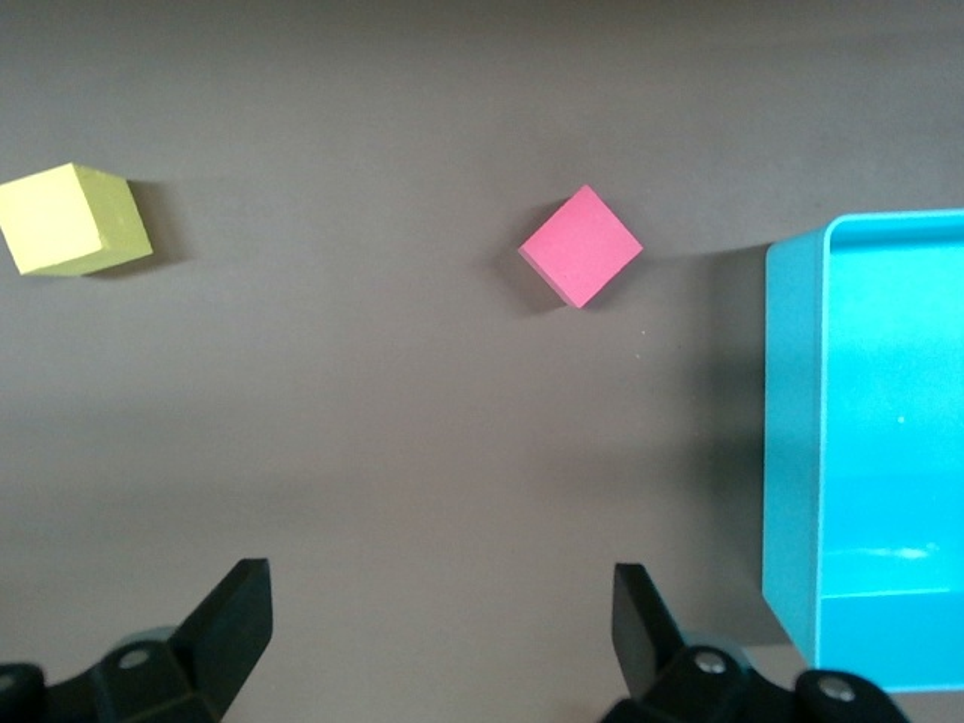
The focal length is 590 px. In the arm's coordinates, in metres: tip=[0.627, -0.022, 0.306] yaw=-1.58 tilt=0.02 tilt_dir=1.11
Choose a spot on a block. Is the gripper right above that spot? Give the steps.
Block: at (583, 244)
Where the gripper would land: (476, 397)
Offset right in the image ≈ 0.077 m
Offset up in the image ≈ 0.116 m
Image right, in the arm's axes = (cos(yaw), sin(yaw)) = (cos(-1.58), sin(-1.58)) = (-0.009, -1.000)
Image up, in the arm's axes = (-sin(yaw), cos(yaw)) = (1.000, -0.009)
Move = offset right * image right + offset up * image up = 0.077 * (-0.009, -1.000) + 0.116 * (1.000, -0.009) = (0.115, -0.078) m
Target = tip + move = (0.627, -0.022) + (0.115, -0.078) = (0.742, -0.100) m
Length of the move = sqrt(0.115^2 + (-0.078)^2) = 0.139 m
Lined up (within 0.02 m)? 0.139 >= 0.02, so no
